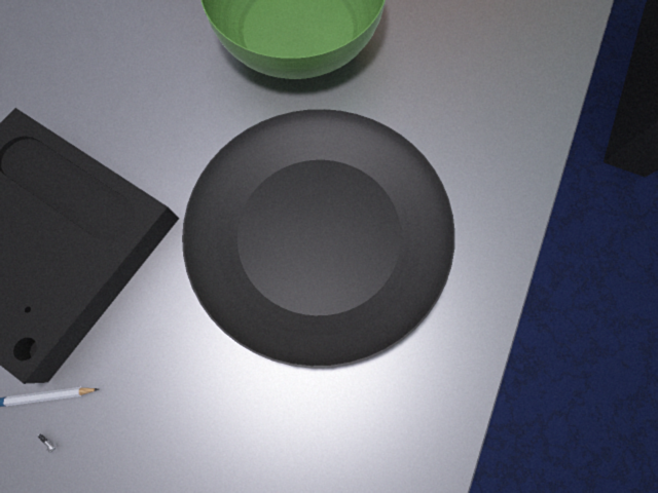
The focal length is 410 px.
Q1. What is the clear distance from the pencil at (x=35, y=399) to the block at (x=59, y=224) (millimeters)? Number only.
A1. 8

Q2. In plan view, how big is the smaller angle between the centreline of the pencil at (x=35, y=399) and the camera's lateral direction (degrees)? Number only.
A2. 7

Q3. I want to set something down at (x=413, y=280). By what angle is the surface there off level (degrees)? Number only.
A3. 22

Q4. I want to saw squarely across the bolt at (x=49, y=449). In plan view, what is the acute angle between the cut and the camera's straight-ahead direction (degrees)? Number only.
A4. 38

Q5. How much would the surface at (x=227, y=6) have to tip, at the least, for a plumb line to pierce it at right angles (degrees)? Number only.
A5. 51

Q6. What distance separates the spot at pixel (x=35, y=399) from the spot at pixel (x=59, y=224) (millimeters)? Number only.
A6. 165

